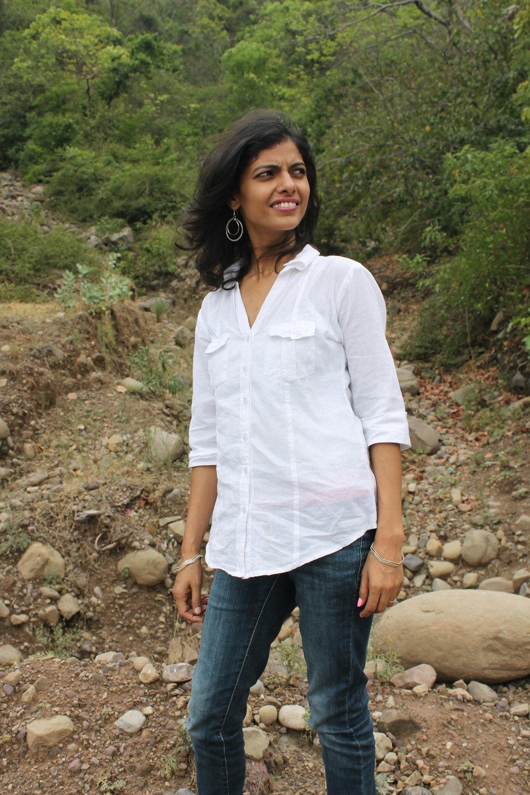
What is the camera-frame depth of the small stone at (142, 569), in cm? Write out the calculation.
Edges: (117, 566), (168, 566)
Real span across the view ~ 25.9 cm
Span in the image = 168 - 117 = 51 px
Focal length ~ 660 px
Distance from the camera = focal length * real span / span in the image = 660 * 25.9 / 51 = 335.2 cm
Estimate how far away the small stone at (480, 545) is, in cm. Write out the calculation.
Edges: (461, 547), (499, 547)
Real span across the view ~ 20.6 cm
Span in the image = 499 - 461 = 38 px
Distance from the camera = focal length * real span / span in the image = 660 * 20.6 / 38 = 357.8 cm
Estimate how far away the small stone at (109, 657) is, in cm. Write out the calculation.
Edges: (94, 660), (124, 656)
Real span across the view ~ 13.0 cm
Span in the image = sqrt((124 - 94)**2 + (660 - 656)**2) = 30 px
Distance from the camera = focal length * real span / span in the image = 660 * 13.0 / 30 = 286.0 cm
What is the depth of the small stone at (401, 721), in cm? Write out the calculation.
Edges: (381, 715), (419, 730)
Real span across the view ~ 14.1 cm
Span in the image = sqrt((419 - 381)**2 + (730 - 715)**2) = 41 px
Distance from the camera = focal length * real span / span in the image = 660 * 14.1 / 41 = 227.0 cm
